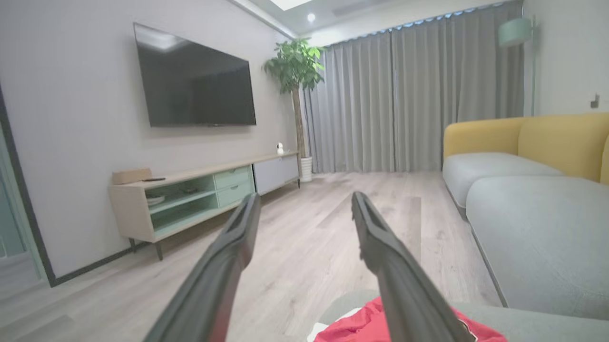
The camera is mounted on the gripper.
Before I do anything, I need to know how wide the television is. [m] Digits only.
0.71
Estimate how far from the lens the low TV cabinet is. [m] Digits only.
1.79
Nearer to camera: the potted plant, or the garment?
garment
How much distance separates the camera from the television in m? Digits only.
1.97
